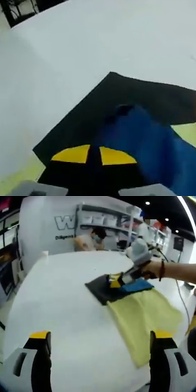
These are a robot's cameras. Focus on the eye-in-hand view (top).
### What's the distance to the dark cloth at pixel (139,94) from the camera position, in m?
0.195 m

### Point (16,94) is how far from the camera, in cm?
22.3 cm

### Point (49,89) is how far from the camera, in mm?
222 mm

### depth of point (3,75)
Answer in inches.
10.1 in

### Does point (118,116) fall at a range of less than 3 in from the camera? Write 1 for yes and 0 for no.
0

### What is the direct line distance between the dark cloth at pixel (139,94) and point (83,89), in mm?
79 mm

